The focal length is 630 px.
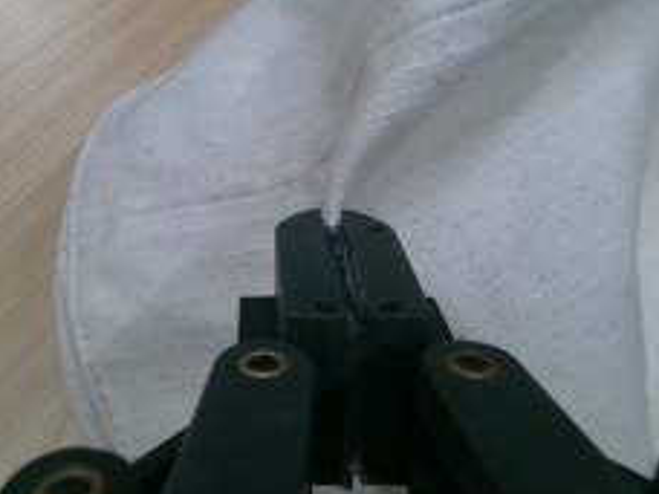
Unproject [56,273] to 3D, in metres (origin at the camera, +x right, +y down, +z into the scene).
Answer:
(-0.073, 0.007, 0.160)

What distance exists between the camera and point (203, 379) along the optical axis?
5.52 inches

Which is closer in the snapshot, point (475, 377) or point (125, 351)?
point (475, 377)

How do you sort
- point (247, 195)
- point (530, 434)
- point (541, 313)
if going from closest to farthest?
point (530, 434) → point (541, 313) → point (247, 195)

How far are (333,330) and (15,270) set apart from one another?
116 millimetres

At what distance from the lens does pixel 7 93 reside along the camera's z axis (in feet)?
0.621

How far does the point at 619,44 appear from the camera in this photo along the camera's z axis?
156 millimetres

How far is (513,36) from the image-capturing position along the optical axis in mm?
148

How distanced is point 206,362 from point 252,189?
0.169 ft

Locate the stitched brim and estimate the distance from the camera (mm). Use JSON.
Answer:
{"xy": [85, 301], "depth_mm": 155}

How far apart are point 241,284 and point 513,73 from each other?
8.2cm

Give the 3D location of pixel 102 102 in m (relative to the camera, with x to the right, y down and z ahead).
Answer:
(-0.072, -0.046, 0.191)

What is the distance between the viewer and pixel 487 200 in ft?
0.449

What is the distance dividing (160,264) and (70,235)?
2.7cm

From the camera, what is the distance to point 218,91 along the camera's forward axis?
0.184m

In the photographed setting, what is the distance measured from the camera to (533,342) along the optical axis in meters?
0.120

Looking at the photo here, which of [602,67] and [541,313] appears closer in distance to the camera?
[541,313]

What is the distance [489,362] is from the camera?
0.249 ft
